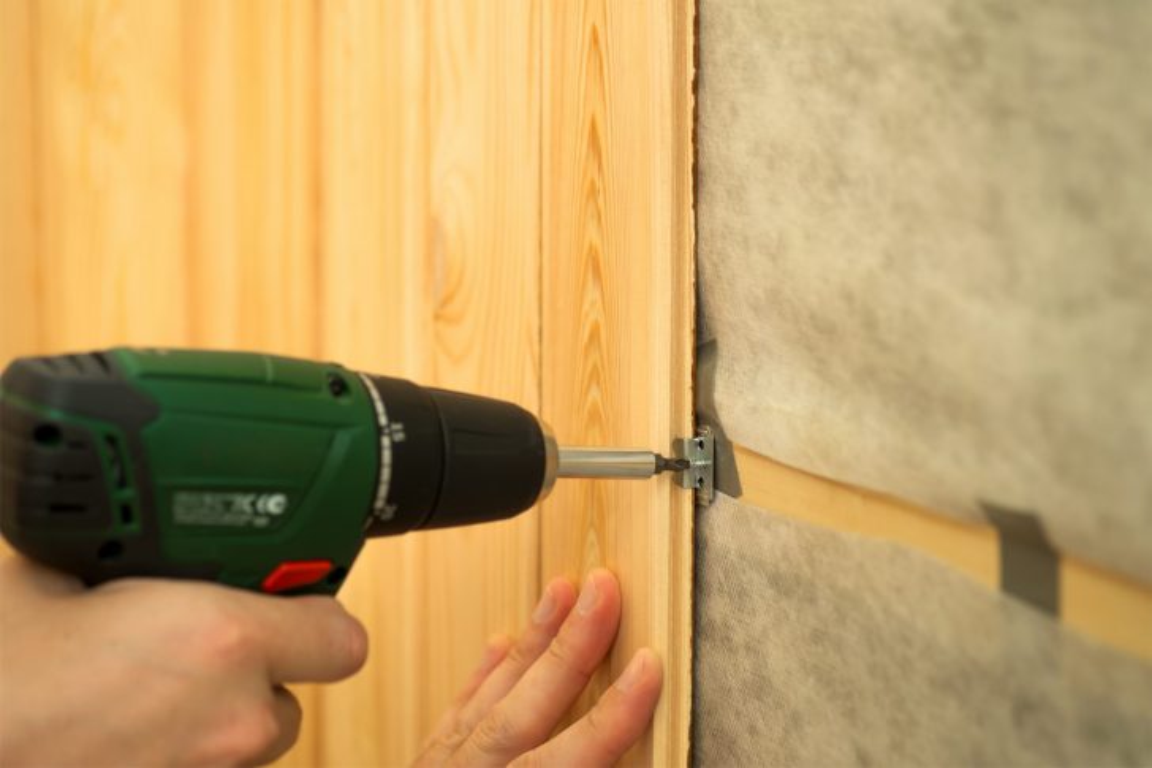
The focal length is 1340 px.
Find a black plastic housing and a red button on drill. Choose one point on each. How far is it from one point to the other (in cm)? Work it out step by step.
Black plastic housing: at (456, 458), depth ≈ 50.8 cm
Red button on drill: at (295, 575), depth ≈ 48.5 cm
Gap in the image plane ≈ 7.0 cm
Depth gap = 50.8 - 48.5 = 2.3 cm
Straight-line distance = √(gap in the image plane² + depth gap²) = √(7.0² + 2.3²) = 7.4 cm
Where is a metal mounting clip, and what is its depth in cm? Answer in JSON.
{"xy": [697, 463], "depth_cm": 52.4}
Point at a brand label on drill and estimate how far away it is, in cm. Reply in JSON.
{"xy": [228, 509], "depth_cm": 46.2}
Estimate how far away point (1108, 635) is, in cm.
35.8
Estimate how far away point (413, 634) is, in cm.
75.4
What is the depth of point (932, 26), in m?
0.392
